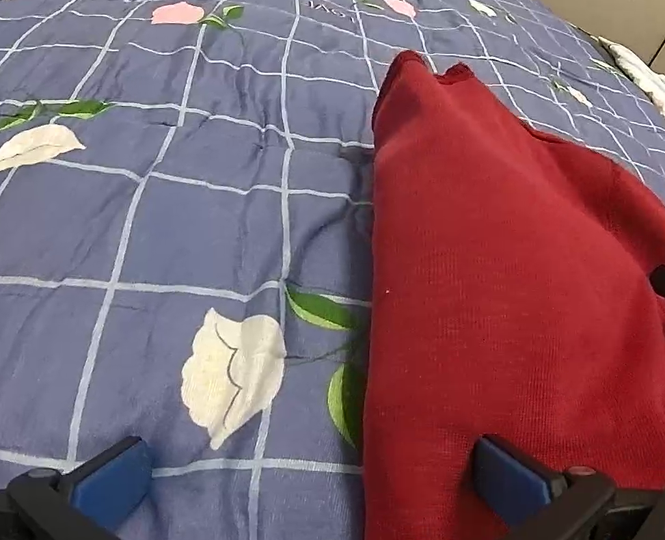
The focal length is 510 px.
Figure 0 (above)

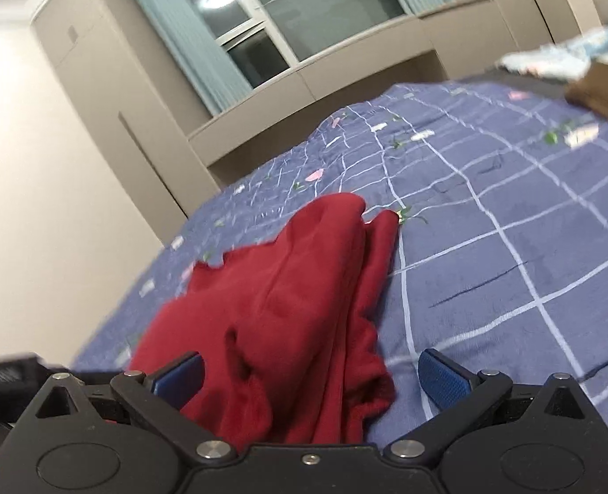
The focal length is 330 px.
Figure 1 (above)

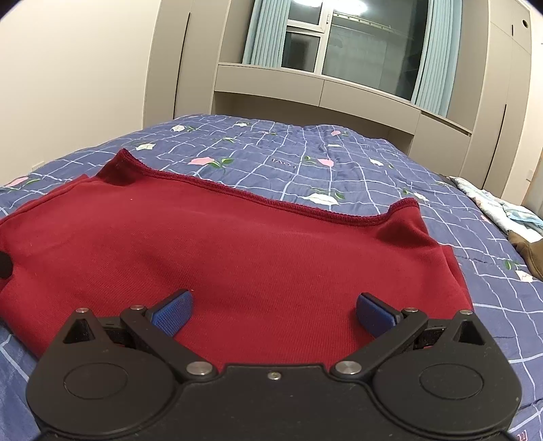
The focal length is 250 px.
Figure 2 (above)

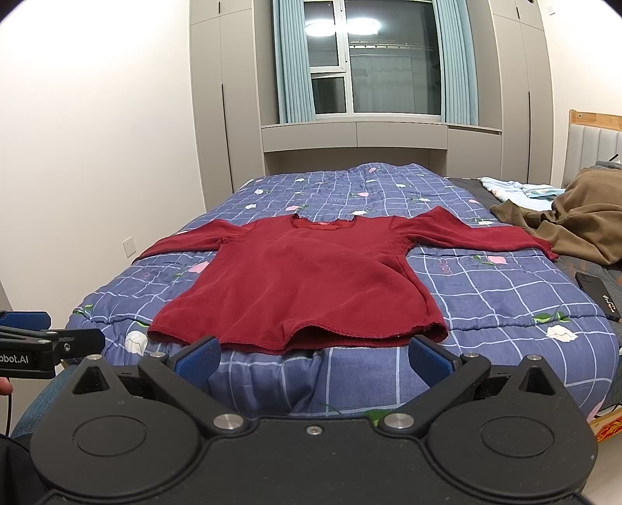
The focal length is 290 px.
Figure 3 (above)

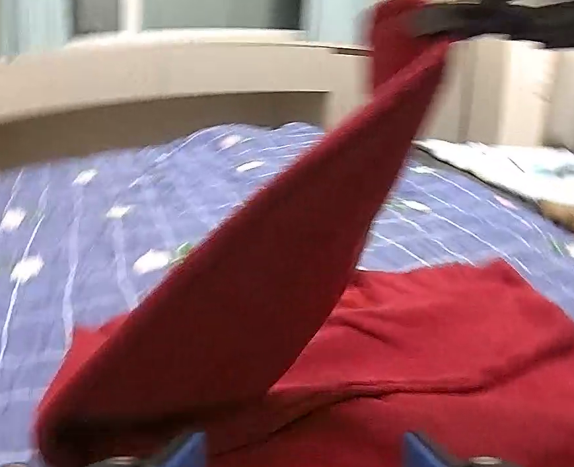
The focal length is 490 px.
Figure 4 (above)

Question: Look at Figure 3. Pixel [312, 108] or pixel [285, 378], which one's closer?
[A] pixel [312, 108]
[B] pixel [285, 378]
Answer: [B] pixel [285, 378]

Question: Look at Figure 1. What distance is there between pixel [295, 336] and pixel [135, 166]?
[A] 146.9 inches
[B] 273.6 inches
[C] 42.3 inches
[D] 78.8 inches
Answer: [D] 78.8 inches

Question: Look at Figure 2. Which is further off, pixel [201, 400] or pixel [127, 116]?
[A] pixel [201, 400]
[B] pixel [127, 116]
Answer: [B] pixel [127, 116]

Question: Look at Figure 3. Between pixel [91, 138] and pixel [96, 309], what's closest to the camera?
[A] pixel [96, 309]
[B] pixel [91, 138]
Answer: [A] pixel [96, 309]

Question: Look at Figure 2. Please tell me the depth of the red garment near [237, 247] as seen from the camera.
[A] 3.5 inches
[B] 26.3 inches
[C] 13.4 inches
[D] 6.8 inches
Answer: [D] 6.8 inches

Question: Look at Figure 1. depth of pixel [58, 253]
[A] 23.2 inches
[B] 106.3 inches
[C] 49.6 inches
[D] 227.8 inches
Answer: [C] 49.6 inches

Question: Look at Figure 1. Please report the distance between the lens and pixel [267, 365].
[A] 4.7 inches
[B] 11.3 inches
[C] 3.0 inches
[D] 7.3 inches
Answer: [A] 4.7 inches

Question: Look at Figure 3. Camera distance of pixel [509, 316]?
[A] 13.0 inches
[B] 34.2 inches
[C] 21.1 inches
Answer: [A] 13.0 inches

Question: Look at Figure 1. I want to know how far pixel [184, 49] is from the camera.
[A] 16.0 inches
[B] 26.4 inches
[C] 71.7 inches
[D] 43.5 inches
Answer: [C] 71.7 inches

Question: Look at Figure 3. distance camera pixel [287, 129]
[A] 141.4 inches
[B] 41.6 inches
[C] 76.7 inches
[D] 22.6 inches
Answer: [C] 76.7 inches

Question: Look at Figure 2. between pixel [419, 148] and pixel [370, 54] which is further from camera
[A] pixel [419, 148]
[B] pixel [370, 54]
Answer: [B] pixel [370, 54]

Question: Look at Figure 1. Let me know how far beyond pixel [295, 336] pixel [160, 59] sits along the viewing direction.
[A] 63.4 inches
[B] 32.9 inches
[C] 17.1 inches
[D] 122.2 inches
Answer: [A] 63.4 inches

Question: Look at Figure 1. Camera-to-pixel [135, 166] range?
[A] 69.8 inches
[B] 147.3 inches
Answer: [A] 69.8 inches

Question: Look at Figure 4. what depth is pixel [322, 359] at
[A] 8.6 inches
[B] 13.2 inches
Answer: [B] 13.2 inches

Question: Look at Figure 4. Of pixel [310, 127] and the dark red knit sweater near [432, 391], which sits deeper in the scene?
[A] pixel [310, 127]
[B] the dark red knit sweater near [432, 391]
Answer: [A] pixel [310, 127]

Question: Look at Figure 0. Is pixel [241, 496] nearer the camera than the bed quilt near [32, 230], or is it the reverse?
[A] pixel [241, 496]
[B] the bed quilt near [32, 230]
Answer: [A] pixel [241, 496]

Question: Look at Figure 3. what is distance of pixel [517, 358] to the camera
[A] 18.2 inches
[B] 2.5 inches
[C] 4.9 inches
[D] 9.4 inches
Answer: [D] 9.4 inches

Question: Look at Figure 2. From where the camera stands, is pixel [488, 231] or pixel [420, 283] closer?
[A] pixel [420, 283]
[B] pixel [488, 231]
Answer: [A] pixel [420, 283]

